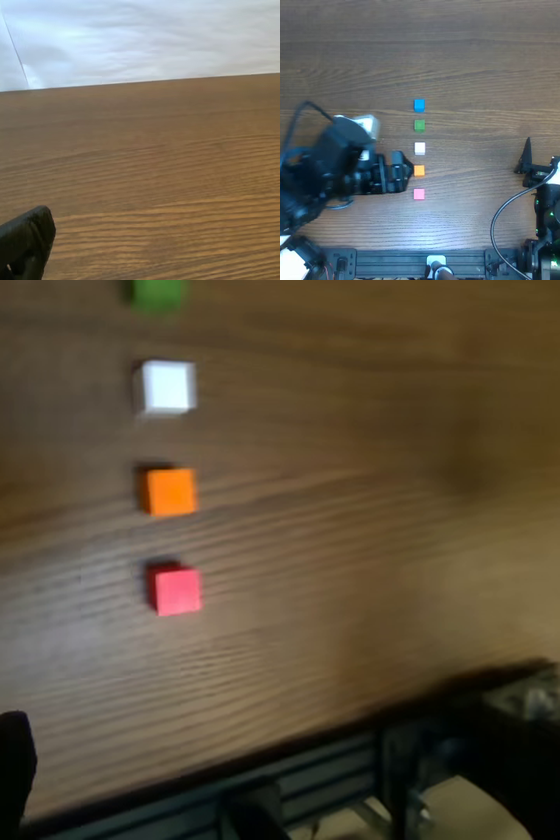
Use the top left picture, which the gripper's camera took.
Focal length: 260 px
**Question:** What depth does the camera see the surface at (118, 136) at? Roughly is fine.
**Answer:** 44 cm

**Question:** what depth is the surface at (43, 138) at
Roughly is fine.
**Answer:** 46 cm

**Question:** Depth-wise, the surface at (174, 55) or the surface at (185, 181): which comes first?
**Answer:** the surface at (185, 181)

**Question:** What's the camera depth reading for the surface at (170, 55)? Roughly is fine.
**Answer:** 59 cm

